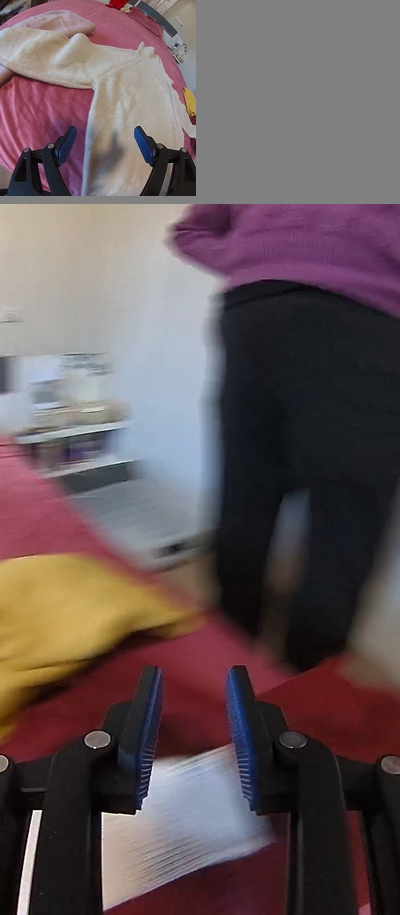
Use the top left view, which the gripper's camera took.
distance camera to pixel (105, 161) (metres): 0.13
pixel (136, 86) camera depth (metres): 0.23
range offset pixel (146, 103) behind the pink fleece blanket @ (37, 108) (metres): 0.09
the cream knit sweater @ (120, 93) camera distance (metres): 0.20
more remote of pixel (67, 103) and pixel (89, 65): pixel (89, 65)
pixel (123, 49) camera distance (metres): 0.28
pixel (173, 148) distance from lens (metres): 0.20
